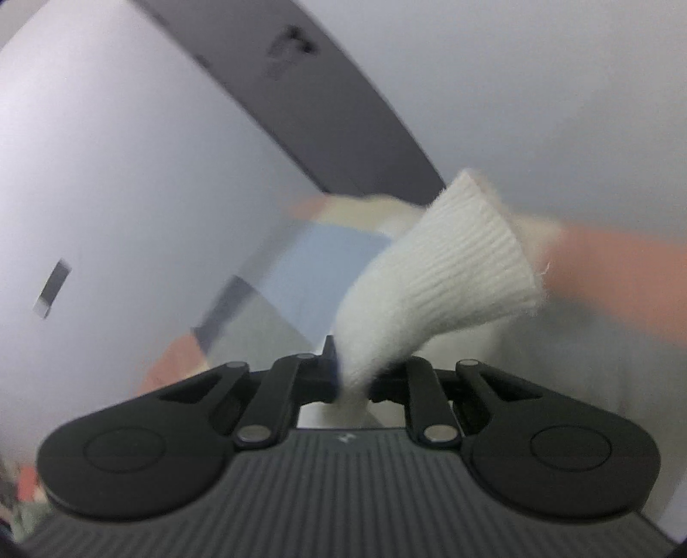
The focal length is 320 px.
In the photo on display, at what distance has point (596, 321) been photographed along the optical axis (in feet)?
0.533

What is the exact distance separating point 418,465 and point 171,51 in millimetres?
1860

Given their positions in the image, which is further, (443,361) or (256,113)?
(256,113)

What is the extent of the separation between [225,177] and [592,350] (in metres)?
1.609

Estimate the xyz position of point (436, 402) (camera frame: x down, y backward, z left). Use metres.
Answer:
(0.033, -0.069, -0.021)

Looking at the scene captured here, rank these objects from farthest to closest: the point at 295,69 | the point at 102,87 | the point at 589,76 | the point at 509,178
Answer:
the point at 102,87
the point at 295,69
the point at 509,178
the point at 589,76

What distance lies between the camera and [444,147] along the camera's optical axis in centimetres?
82.6

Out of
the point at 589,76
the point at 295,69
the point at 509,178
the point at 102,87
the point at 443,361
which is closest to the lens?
the point at 443,361

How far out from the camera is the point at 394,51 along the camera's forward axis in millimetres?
627

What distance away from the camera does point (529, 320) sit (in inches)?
8.00

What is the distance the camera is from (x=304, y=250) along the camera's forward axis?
1.735 ft

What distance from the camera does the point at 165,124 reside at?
128.2 centimetres

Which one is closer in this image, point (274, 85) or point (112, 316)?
point (274, 85)

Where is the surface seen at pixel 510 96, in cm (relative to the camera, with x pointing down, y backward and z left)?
(-34.3, -52.9, -33.1)

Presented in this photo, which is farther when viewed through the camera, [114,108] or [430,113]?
[114,108]

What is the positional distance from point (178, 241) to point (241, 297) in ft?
3.612

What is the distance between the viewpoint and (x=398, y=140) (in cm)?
93.7

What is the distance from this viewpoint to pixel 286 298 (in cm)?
46.3

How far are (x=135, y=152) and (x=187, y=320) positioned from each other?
2.973 feet

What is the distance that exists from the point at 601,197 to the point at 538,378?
2.047ft

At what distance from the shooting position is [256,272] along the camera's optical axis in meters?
0.590

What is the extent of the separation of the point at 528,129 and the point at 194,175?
4.682ft

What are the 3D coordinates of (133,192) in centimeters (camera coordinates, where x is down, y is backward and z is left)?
(-34.9, -127.2, 105.1)
